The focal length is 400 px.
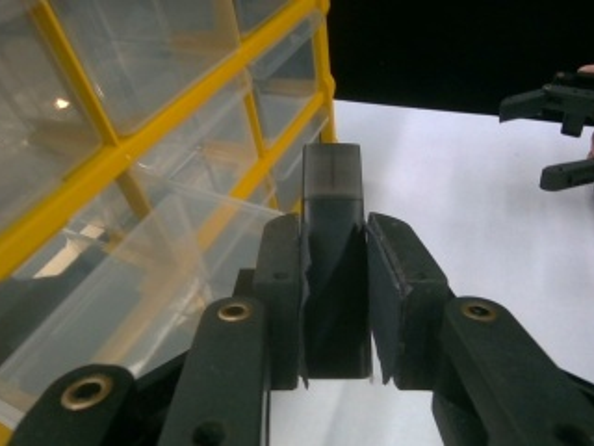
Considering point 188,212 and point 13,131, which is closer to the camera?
point 13,131

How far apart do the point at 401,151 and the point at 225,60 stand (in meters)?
0.319

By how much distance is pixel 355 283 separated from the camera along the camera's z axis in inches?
3.69

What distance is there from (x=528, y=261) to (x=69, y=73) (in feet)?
1.311

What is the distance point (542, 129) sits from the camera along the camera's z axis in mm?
524

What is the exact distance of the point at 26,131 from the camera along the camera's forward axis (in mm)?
169

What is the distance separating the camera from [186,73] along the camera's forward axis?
234 millimetres

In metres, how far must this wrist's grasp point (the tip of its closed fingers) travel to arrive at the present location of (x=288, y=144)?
0.272

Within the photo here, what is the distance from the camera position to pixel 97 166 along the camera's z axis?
0.195 meters

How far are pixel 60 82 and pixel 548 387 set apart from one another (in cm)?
20.3

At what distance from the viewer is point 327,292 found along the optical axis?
0.304ft

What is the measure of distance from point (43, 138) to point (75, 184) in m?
0.024

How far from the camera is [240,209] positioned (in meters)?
0.192

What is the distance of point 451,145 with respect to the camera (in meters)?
0.519

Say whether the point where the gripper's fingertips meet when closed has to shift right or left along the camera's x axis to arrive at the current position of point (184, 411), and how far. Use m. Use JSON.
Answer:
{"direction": "left", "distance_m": 0.023}

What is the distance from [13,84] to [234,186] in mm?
175

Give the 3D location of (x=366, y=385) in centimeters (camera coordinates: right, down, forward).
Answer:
(5.5, 13.0, 32.1)

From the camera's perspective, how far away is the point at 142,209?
0.235 metres

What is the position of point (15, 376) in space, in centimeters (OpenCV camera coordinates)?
(-10.5, 5.7, 14.8)

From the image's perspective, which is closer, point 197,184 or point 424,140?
point 197,184

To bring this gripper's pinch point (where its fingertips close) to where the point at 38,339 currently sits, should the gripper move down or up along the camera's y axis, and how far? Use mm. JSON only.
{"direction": "down", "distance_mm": 37}

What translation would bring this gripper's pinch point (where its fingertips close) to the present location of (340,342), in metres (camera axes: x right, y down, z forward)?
(0.001, 0.019, -0.024)

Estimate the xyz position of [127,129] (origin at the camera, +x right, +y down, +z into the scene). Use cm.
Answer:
(-8.7, -4.8, 20.6)

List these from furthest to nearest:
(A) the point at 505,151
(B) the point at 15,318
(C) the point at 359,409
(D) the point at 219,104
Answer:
(A) the point at 505,151, (C) the point at 359,409, (D) the point at 219,104, (B) the point at 15,318

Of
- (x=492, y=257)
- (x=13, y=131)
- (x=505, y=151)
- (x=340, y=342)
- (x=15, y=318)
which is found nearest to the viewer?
(x=340, y=342)

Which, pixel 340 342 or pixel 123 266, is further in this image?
pixel 123 266

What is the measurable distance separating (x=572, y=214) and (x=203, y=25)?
1.326 feet
